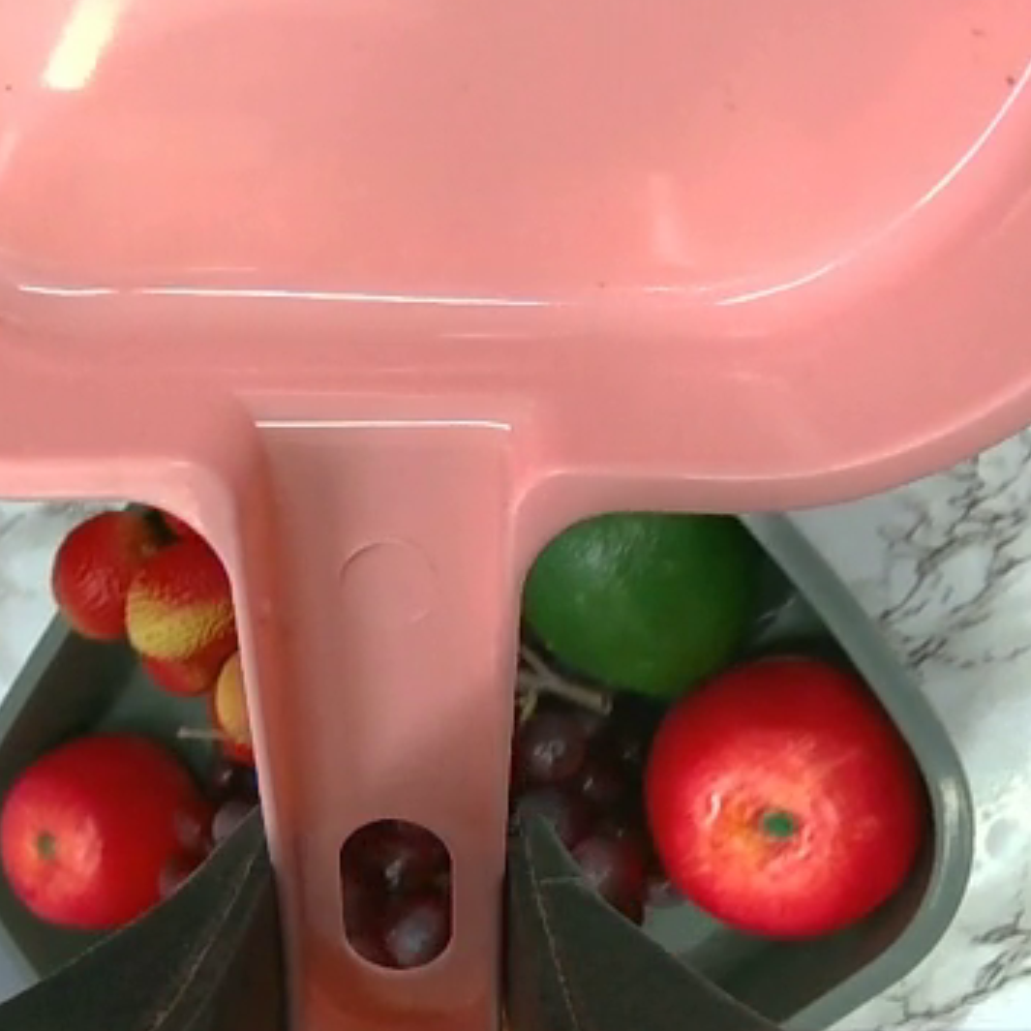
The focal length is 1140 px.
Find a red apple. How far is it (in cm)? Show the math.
Pixel: (782, 782)
Opposite edges: (721, 678), (844, 925)
Apparent span = √((844 − 721)² + (925 − 678)²) = 276 px
True span ≈ 7.3 cm
Depth = focal length × true span ÷ apparent span = 1140 × 7.3 ÷ 276 = 30.2 cm
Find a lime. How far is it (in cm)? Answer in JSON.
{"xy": [640, 602], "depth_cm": 29.7}
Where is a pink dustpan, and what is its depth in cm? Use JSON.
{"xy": [376, 274], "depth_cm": 12.1}
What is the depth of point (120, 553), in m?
0.343
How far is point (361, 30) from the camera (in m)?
0.109
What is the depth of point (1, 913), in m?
0.463
